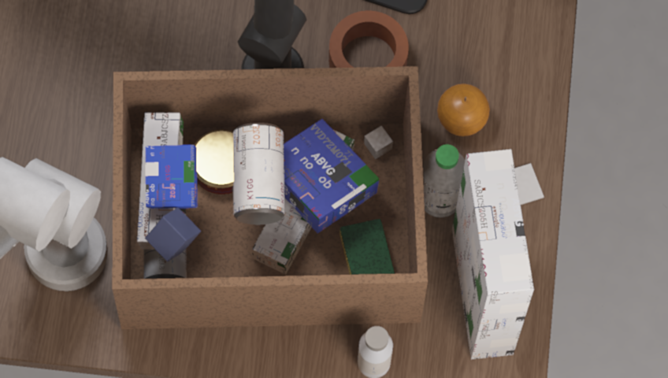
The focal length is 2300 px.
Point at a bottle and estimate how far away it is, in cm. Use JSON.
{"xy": [442, 180], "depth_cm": 302.2}
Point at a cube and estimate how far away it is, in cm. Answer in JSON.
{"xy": [172, 234], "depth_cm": 295.6}
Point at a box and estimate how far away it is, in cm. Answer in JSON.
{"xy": [491, 254], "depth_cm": 281.9}
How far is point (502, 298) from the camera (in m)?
2.82
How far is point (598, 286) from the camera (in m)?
3.91
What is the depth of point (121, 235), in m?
2.93
